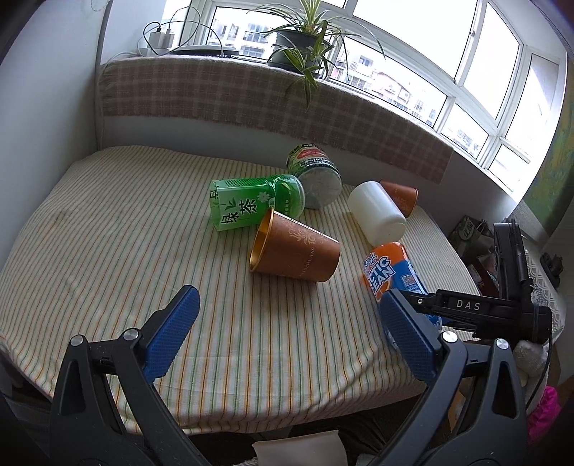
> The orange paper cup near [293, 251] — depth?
21.2 centimetres
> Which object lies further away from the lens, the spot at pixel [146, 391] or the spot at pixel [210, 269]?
the spot at pixel [210, 269]
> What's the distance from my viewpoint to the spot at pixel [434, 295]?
16.2 centimetres
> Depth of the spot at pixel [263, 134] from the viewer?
44.2 centimetres
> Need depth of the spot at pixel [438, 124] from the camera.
119.6 centimetres
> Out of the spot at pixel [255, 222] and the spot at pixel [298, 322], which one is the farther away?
the spot at pixel [255, 222]
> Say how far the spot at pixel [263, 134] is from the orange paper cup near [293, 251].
32.4 centimetres
